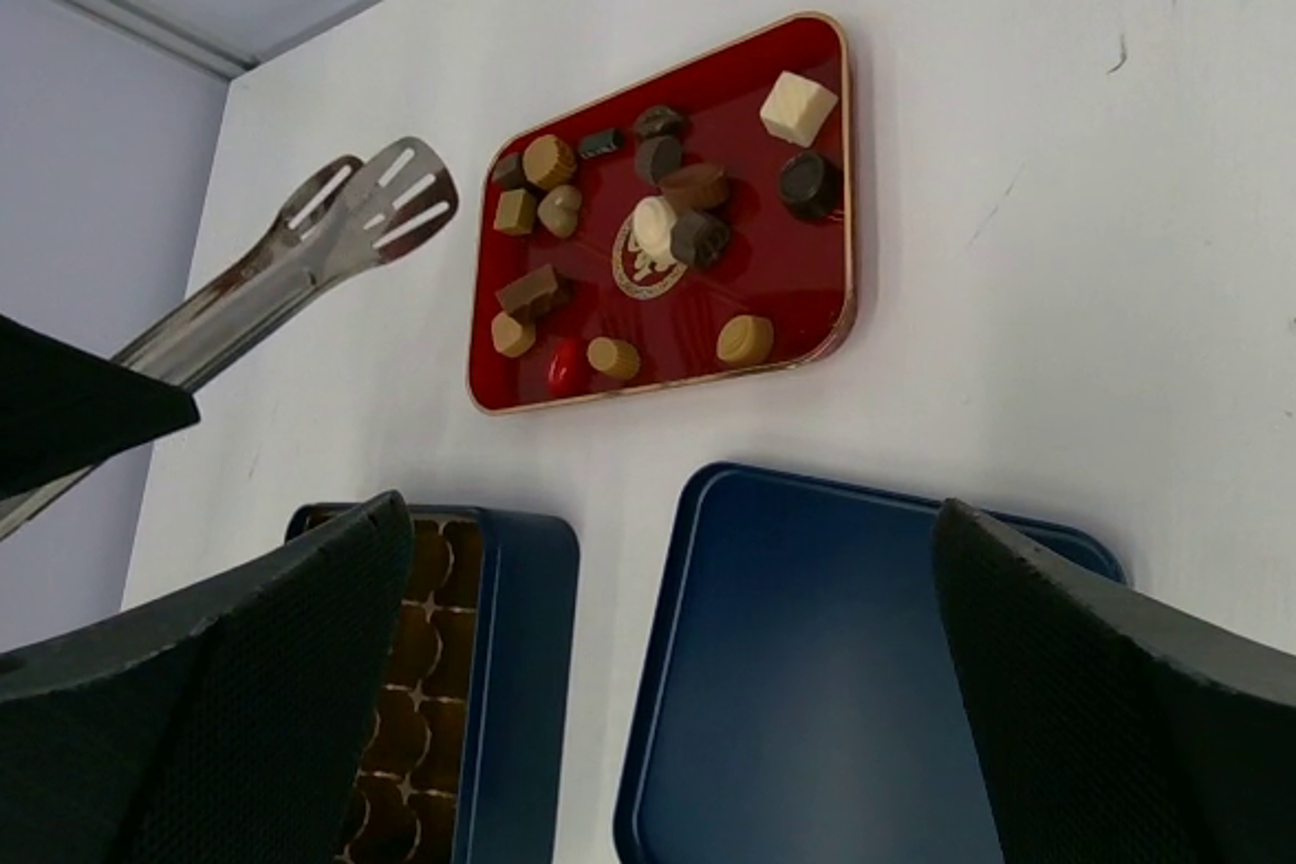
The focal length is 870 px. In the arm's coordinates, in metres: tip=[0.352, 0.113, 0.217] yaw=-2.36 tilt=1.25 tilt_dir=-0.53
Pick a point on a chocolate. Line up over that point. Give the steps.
Chocolate: at (810, 181)
Spot straight below the gripper: (1027, 596)
Error right in the picture ≈ -0.067 m
Error up in the picture ≈ 0.178 m
Picture right, in the arm's axes = (cos(yaw), sin(yaw)) = (cos(-2.36), sin(-2.36)) = (-0.710, -0.704)
Picture up, in the arm's axes = (-sin(yaw), cos(yaw)) = (0.704, -0.710)
Move = error right × picture right + error up × picture up = -0.067 × (-0.710, -0.704) + 0.178 × (0.704, -0.710) = (0.173, -0.079) m
Goal = tip + move = (0.352, 0.113) + (0.173, -0.079) = (0.525, 0.034) m
Distance to move = √(0.173² + (-0.079)²) = 0.190 m
Lined up already (within 0.02 m)? 0.190 ≥ 0.02, so no
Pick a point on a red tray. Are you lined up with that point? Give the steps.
Red tray: at (785, 270)
Spot straight below the gripper: (1027, 596)
Error right in the picture ≈ -0.090 m
Error up in the picture ≈ 0.149 m
Picture right, in the arm's axes = (cos(yaw), sin(yaw)) = (cos(-2.36), sin(-2.36)) = (-0.710, -0.704)
Picture up, in the arm's axes = (-sin(yaw), cos(yaw)) = (0.704, -0.710)
Move = error right × picture right + error up × picture up = -0.090 × (-0.710, -0.704) + 0.149 × (0.704, -0.710) = (0.169, -0.042) m
Goal = tip + move = (0.352, 0.113) + (0.169, -0.042) = (0.521, 0.071) m
Distance to move = √(0.169² + (-0.042)²) = 0.174 m
Lined up (within 0.02 m)? 0.174 ≥ 0.02, so no
